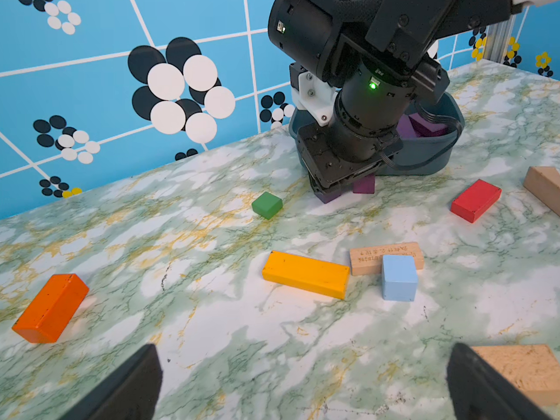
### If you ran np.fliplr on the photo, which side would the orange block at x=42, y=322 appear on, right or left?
right

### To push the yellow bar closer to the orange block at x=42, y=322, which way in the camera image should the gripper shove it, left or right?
left

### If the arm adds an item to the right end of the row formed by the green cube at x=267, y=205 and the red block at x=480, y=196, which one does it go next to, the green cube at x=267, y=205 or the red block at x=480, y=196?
the red block

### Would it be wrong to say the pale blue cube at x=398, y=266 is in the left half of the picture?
yes

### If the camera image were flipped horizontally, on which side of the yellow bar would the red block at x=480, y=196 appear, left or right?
left

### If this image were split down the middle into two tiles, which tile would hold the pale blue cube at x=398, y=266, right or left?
right

